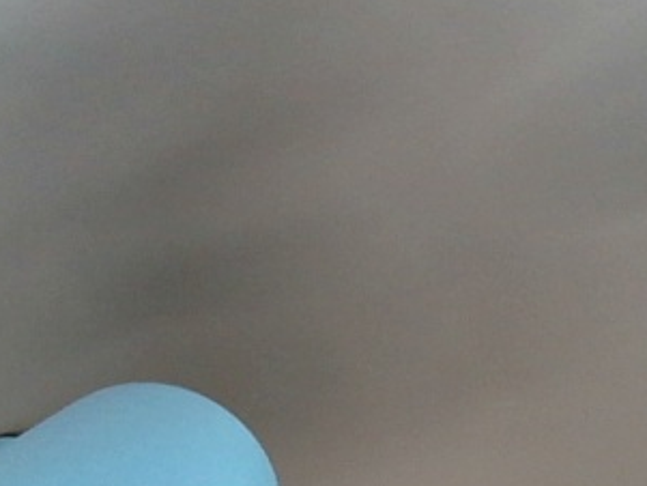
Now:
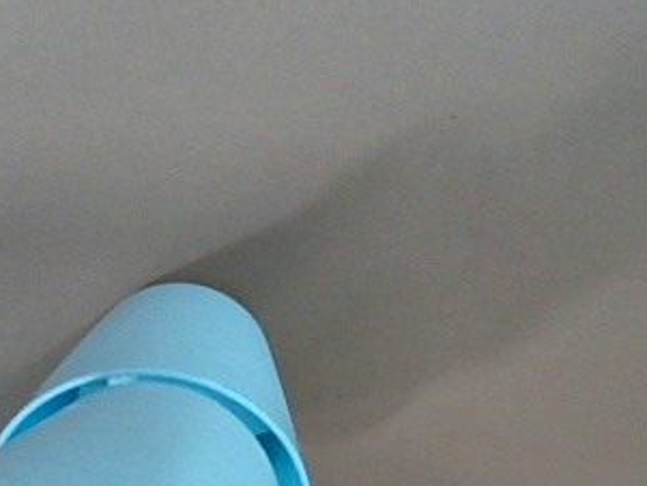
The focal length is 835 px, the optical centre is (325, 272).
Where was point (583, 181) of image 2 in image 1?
[268, 436]
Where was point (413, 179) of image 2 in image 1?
hidden
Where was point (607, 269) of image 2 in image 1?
[279, 481]
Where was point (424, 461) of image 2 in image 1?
out of view
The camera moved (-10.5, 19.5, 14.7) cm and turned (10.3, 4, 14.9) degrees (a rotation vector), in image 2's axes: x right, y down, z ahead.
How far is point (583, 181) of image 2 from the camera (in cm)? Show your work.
Same point in image 1: (268, 436)
Lens distortion: small
With the camera's turn undone = (268, 436) rotated by (-10.3, -4, -14.9) degrees = (272, 617)
Shift in y = 617 - 181 = 436 px
Pixels from centre = 617 - 272 = 345 px
Depth = (focal length * move down - pixels from centre * move ahead) / shift = (835 * 19.5 - 345 * 14.7) / 436 = (16282.5 - 5071.5) / 436 = 11211 / 436 = 25.7 cm
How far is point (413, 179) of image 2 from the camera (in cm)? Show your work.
Same point in image 1: hidden, so can't triangulate
Depth by eye: about 25.4 cm
